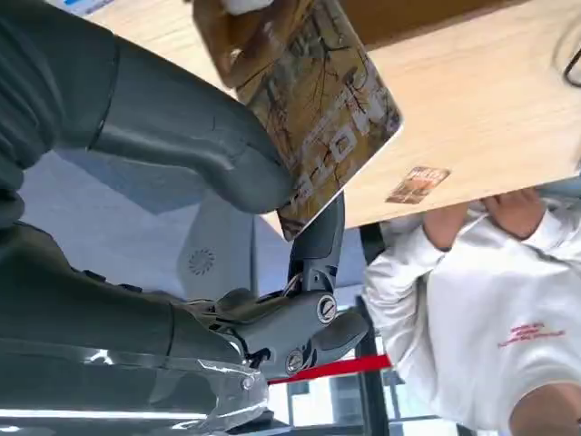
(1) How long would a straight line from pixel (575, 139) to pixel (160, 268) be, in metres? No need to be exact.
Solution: Approx. 2.60 m.
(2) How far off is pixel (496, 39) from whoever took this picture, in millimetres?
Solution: Approx. 311 mm.
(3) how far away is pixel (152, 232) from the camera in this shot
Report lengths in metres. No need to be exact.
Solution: Approx. 2.20 m.
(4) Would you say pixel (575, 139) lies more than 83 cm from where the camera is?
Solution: No.
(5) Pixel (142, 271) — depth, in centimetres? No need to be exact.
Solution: Approx. 272 cm.
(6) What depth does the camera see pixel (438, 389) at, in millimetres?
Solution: Approx. 874 mm.
